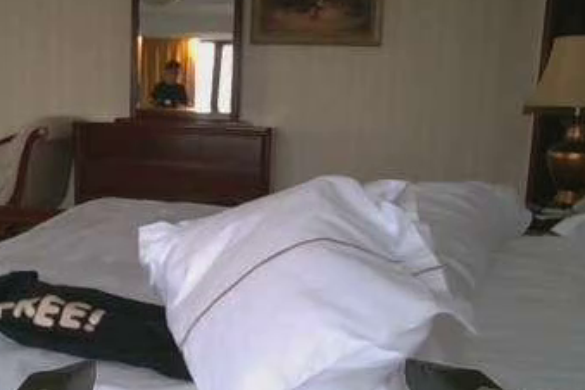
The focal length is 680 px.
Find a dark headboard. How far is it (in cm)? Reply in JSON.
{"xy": [149, 157], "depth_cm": 387.7}
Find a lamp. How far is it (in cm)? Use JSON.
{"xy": [582, 78], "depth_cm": 266.2}
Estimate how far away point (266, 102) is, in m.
4.19
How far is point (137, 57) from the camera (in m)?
4.21
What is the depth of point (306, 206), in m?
0.84
